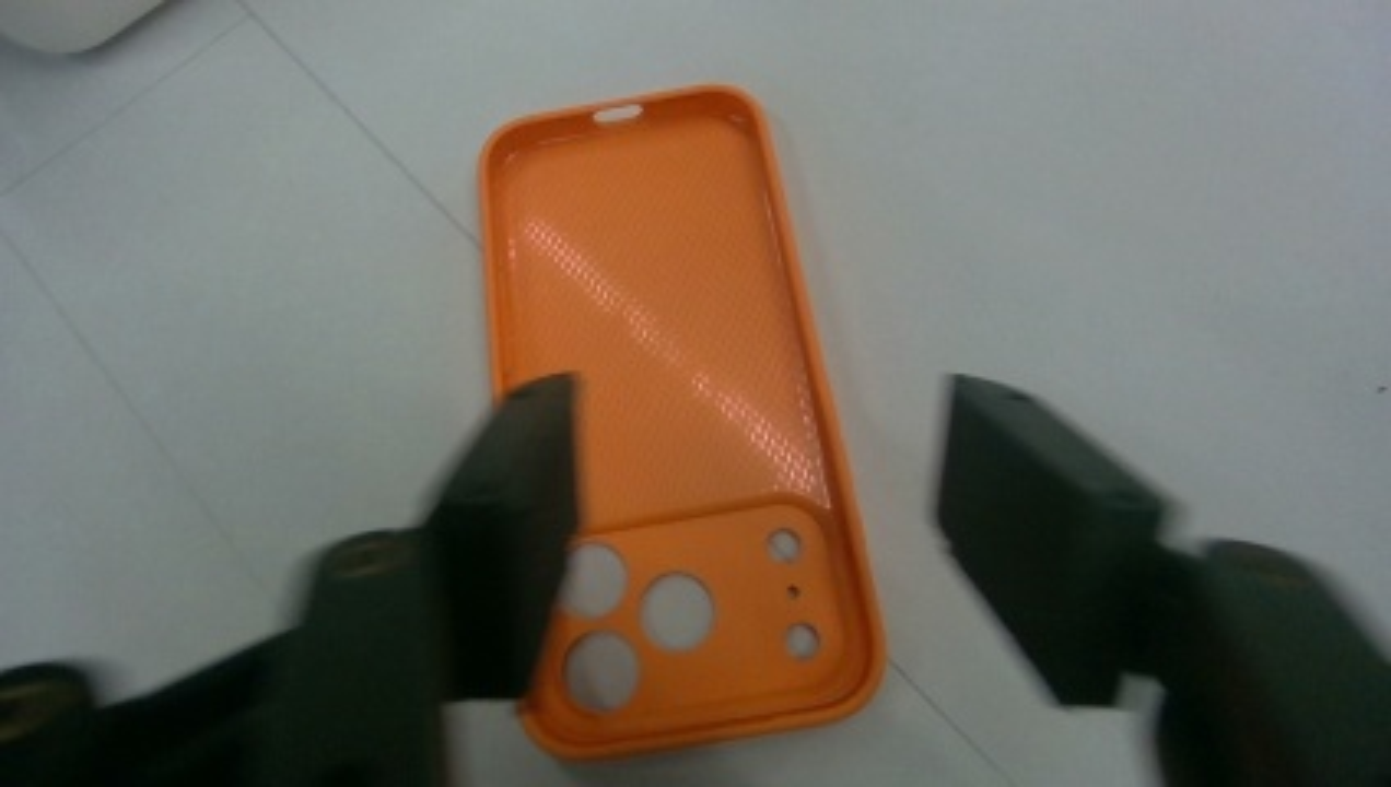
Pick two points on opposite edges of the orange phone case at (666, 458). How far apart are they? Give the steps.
Actual size ≈ 15.8 cm
Edge pixels: (609, 101), (712, 739)
Size in pixels = √((712 − 609)² + (739 − 101)²) = 646 px
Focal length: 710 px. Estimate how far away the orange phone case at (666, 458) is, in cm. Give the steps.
Depth = focal length × actual size / size in pixels = 710 × 15.8 / 646 = 17.4 cm
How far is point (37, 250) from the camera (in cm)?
19.3
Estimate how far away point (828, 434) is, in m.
0.161
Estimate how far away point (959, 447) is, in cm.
9.6
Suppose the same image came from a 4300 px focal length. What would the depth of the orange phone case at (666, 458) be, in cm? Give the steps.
Depth = focal length × actual size / size in pixels = 4300 × 15.8 / 646 = 105.2 cm
